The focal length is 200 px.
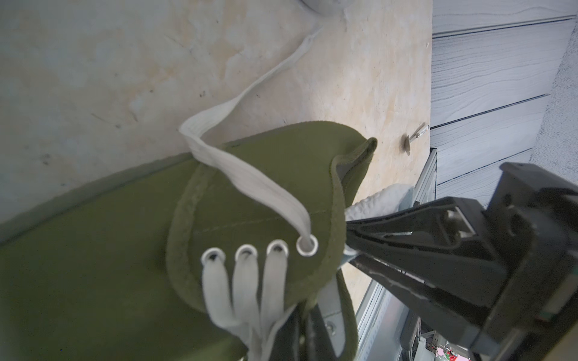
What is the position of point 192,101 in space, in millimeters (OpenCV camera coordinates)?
(-58, -47, 115)

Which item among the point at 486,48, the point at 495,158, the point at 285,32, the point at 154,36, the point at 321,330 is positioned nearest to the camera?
the point at 321,330

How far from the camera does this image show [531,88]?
518mm

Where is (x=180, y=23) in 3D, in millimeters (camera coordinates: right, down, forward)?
(-60, -81, 105)

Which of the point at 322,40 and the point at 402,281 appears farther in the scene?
the point at 322,40

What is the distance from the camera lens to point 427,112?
484 millimetres

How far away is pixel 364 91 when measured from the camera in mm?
253

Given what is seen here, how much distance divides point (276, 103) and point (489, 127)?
0.70 meters

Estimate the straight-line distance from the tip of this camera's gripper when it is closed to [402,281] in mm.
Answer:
53

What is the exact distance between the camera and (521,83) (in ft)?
1.67

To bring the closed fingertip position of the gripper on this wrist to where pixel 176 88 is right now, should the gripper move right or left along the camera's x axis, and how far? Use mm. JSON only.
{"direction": "left", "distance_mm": 64}

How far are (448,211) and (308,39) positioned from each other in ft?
0.53

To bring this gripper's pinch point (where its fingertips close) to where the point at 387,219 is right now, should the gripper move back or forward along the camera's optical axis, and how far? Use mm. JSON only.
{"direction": "forward", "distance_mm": 33}

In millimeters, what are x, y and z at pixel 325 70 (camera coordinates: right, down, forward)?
(29, -108, 194)

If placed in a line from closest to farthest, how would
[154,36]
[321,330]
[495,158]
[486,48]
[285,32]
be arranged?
[321,330] → [154,36] → [285,32] → [486,48] → [495,158]

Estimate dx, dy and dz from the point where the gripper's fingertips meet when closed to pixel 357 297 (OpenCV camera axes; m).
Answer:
(0.106, 0.121, 0.250)

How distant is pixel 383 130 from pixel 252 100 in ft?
0.80

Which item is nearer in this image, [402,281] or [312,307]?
[312,307]

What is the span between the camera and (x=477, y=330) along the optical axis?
0.08 metres

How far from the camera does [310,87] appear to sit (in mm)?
182

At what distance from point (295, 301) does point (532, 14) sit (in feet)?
2.38

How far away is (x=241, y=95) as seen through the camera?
132mm

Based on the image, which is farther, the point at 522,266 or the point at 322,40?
the point at 322,40

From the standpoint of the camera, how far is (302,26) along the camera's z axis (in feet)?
0.53

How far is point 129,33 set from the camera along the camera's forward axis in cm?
9.2

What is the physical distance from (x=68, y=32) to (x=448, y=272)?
0.590 feet

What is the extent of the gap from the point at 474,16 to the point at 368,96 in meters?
0.41
